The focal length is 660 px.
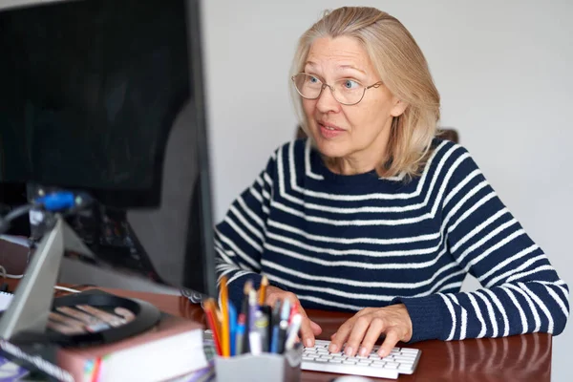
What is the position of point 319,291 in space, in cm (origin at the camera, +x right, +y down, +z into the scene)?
(8, 23, 151)

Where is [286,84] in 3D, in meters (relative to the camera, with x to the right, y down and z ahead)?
(0.00, -0.36, 2.21)

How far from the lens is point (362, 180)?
4.96 feet

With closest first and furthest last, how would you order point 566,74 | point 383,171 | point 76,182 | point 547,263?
point 76,182 < point 547,263 < point 383,171 < point 566,74

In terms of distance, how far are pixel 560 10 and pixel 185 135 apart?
5.13 ft

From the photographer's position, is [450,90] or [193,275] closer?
[193,275]

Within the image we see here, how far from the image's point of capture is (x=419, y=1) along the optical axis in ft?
6.63

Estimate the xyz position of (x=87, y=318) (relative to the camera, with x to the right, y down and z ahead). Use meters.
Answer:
(-0.26, 0.17, 0.85)

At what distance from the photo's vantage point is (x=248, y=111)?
7.49ft

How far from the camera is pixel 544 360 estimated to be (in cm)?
101

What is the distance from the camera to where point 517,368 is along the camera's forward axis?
97 cm

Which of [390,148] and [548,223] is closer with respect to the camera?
[390,148]

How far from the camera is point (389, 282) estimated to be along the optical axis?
1.45 metres

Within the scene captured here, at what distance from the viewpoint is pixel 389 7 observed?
6.75ft

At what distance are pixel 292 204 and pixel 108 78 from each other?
872mm

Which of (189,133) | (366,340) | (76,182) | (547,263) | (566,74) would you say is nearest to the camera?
(189,133)

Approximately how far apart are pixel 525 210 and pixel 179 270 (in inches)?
59.4

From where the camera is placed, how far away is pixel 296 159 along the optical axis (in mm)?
1654

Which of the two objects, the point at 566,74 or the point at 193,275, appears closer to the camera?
the point at 193,275

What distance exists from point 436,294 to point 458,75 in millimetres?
1029

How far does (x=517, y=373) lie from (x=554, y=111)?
3.92ft

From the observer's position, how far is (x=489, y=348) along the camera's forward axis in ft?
3.50

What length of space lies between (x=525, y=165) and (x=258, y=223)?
0.88 metres
